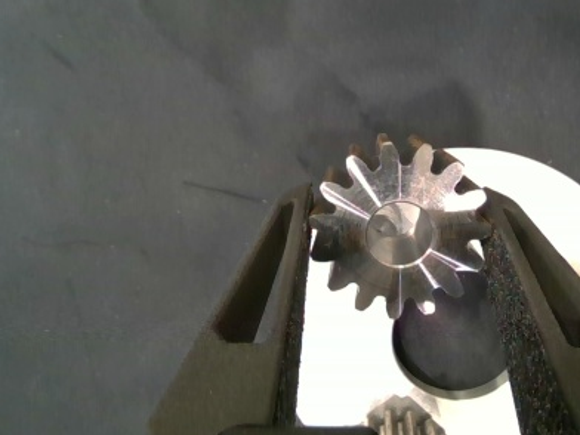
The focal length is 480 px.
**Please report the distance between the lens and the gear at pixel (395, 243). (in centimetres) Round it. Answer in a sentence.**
It's 11 cm away.

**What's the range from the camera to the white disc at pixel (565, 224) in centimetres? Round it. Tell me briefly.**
Approximately 16 cm.

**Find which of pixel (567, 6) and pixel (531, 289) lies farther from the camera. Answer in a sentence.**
Pixel (567, 6) is more distant.

